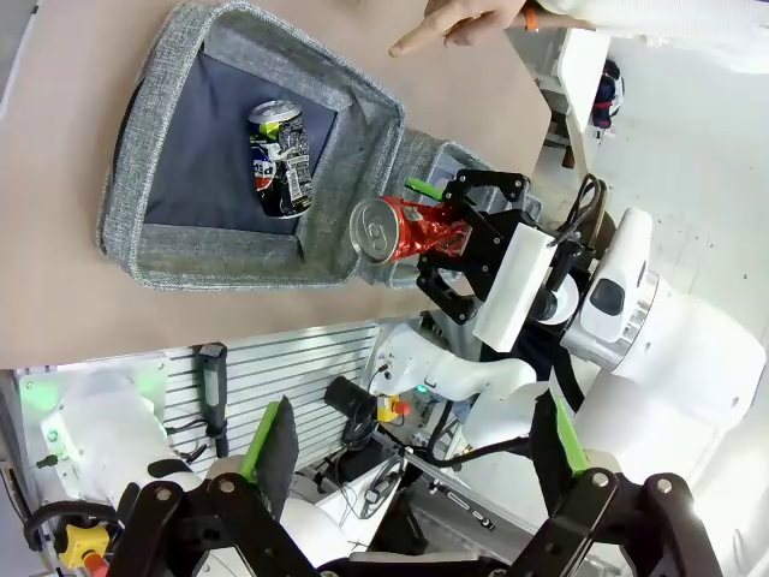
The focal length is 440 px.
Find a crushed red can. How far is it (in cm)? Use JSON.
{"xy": [391, 228], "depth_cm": 33.7}
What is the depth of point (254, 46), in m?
0.340
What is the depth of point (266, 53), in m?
0.353
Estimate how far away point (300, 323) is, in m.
0.602
